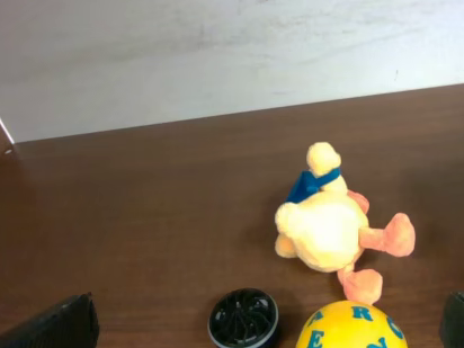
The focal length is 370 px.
If a marble started at the yellow plush duck and rolled straight toward the left edge of the photo, would it cross the photo's centre line? Answer: yes
If the photo were flipped upside down, which of the yellow lettered ball or the yellow plush duck would end up nearer the bottom edge? Answer: the yellow plush duck
If I draw an arrow from the gripper to the yellow plush duck, does it point left or right? Answer: right
If you cut the photo in half but wanted to keep the yellow lettered ball, which half would you throw away, left or right? Answer: left
If the image were cropped to keep only x >= width / 2, would the yellow lettered ball be cut out? Answer: no
